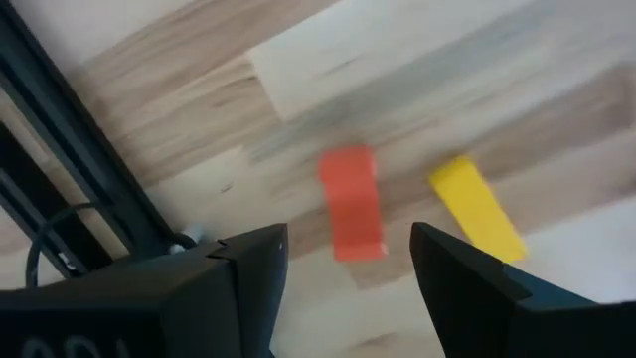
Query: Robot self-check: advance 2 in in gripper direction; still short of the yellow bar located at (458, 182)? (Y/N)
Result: Y
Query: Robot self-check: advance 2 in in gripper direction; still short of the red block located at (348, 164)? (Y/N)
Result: Y
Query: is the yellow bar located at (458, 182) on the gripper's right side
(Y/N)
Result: Y
